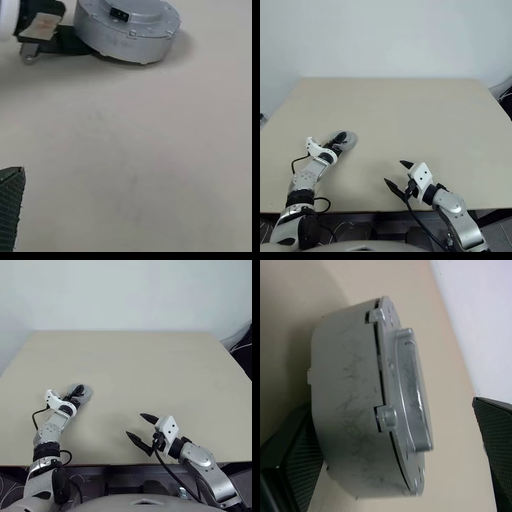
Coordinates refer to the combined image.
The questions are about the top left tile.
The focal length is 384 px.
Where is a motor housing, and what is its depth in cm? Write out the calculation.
Pixel: (118, 36)
Edges: (75, 12), (175, 32)
Size in pixels = √((175 − 75)² + (32 − 12)²) = 102 px
True size ≈ 8.2 cm
Distance = focal length × true size / size in pixels = 384 × 8.2 / 102 = 30.9 cm
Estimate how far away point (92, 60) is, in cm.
32.4
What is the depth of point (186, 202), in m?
0.210
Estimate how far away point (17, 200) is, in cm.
9.7
